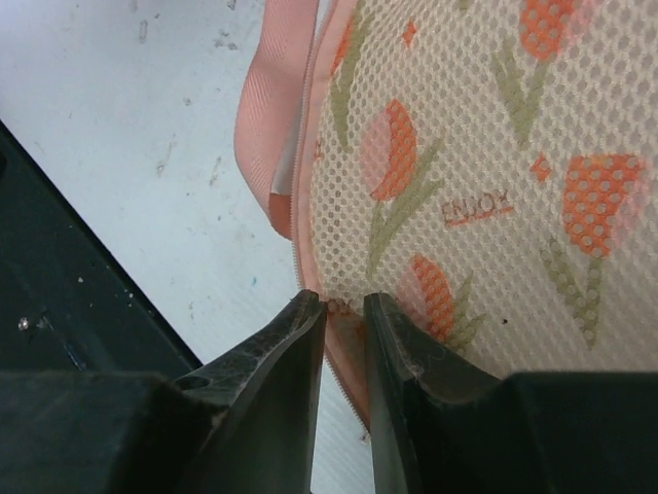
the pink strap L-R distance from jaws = left: 0.027 meters
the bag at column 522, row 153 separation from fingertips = 0.072 meters
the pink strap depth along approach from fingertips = 0.071 meters
